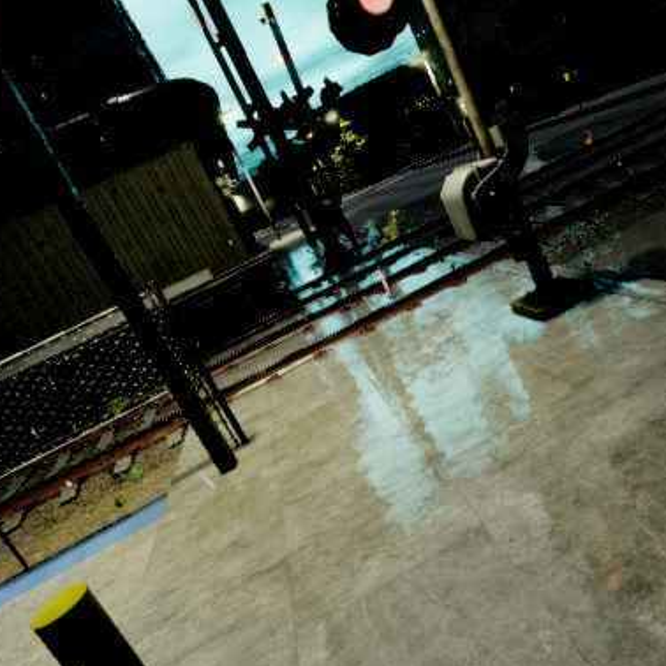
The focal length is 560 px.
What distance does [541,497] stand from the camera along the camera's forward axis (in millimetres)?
3310

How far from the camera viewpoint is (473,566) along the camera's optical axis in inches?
122

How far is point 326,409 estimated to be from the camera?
251 inches

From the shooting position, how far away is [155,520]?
20.1ft

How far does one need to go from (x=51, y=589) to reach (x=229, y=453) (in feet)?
6.60

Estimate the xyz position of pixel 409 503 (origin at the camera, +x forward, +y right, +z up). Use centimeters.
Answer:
(396, 55, -118)

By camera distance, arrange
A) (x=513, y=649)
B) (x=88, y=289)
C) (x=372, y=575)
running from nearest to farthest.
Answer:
(x=513, y=649)
(x=372, y=575)
(x=88, y=289)

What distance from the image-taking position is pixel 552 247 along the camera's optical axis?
8328mm

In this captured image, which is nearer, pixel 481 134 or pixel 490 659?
pixel 490 659

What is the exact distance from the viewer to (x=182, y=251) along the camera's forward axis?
39.9 ft

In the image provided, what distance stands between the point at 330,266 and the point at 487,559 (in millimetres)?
13536

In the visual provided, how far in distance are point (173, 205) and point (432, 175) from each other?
3054 centimetres

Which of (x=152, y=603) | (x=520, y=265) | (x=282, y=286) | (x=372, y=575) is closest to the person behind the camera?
(x=372, y=575)

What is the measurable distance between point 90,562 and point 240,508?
1.88 meters

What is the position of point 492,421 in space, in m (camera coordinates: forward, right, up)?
(4.37, 1.27, -0.70)

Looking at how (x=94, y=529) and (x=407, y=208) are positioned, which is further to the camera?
(x=407, y=208)

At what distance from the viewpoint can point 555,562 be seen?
9.27 feet

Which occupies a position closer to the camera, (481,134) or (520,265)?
(481,134)

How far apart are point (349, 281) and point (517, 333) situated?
24.0ft

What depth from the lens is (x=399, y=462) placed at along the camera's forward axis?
4.53 metres

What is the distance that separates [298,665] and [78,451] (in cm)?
842

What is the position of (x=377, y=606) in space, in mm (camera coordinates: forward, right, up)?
(3211, 267, -1523)

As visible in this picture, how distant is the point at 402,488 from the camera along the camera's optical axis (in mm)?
4159
